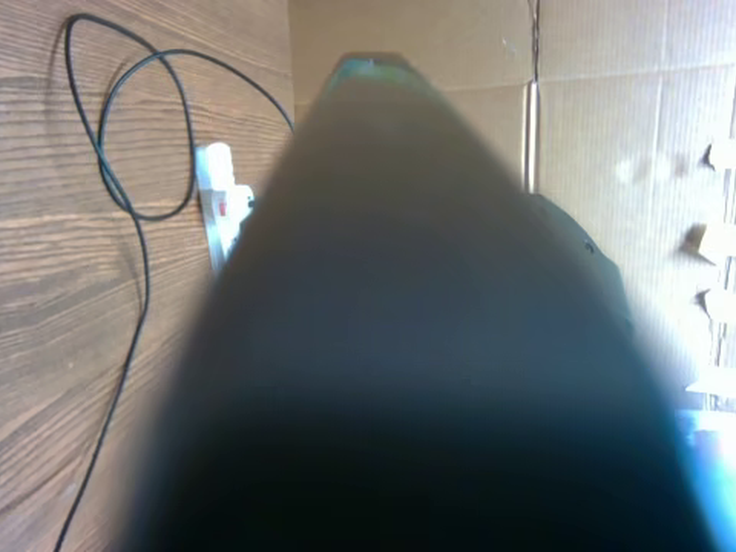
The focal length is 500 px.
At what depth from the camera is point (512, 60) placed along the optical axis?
87.8 centimetres

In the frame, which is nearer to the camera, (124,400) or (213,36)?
(124,400)

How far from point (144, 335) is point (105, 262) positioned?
10.2 centimetres

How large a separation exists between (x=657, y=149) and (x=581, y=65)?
189 millimetres

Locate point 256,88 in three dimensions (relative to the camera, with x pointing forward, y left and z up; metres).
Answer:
(0.815, 0.185, 0.312)

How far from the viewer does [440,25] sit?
889mm

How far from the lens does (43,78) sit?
0.420 metres

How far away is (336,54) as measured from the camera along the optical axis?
940 millimetres

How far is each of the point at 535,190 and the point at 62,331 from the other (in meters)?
0.784

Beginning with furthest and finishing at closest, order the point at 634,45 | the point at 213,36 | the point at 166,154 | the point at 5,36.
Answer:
the point at 634,45 > the point at 213,36 > the point at 166,154 > the point at 5,36

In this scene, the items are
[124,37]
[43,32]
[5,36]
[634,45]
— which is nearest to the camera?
[5,36]

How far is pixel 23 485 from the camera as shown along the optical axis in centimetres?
40.1

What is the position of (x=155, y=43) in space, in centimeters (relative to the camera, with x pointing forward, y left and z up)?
(56.5, 24.9, 27.2)

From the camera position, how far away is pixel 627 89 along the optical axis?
85.2 centimetres

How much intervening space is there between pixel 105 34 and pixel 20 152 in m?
0.172

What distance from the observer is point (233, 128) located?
29.28 inches

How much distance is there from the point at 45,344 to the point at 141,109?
0.279 metres

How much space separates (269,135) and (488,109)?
0.393 metres

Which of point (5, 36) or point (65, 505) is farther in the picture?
point (65, 505)

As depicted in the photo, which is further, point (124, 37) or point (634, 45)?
point (634, 45)

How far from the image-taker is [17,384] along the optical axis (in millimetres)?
396

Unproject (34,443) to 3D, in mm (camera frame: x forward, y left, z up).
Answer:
(413, 292, -147)

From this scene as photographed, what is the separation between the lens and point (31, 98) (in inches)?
16.05
